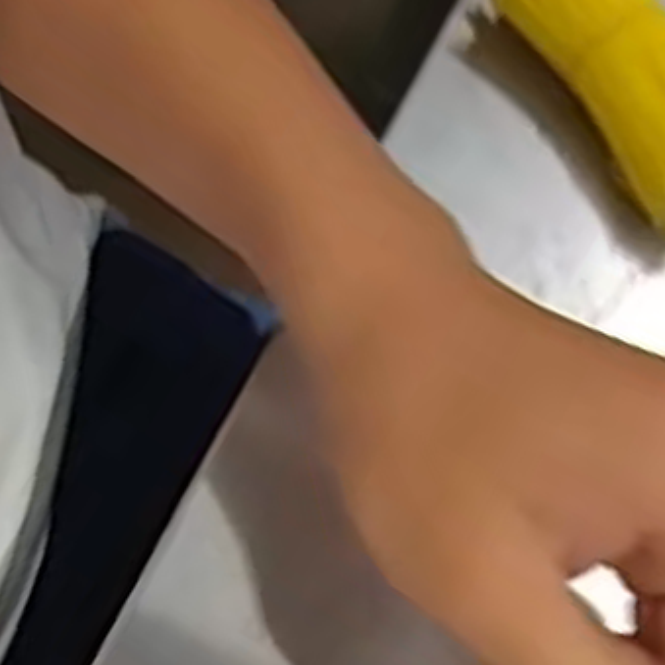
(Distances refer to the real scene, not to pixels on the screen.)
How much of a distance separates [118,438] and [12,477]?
0.260 ft

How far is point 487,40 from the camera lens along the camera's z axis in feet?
1.592

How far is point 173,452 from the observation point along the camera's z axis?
1.770 feet

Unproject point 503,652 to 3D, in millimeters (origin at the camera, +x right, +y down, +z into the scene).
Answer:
(33, 62, 272)

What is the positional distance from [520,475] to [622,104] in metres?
0.199

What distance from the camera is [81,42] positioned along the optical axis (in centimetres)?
36.1

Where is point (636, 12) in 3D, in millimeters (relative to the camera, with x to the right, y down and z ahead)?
(99, -103, 424)

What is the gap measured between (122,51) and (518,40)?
0.168m

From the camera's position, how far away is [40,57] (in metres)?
0.383

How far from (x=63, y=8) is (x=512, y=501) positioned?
19.0cm

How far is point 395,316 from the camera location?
290mm

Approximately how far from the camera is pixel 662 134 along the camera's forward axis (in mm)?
413

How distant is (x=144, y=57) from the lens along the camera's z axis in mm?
347

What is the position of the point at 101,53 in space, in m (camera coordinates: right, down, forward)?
(-0.063, -0.075, 0.358)

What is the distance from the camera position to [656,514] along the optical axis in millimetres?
250

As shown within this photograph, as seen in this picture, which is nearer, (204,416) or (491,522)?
(491,522)

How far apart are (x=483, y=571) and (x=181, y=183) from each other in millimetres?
145

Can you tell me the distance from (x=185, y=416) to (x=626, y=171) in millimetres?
205

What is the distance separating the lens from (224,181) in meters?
0.338
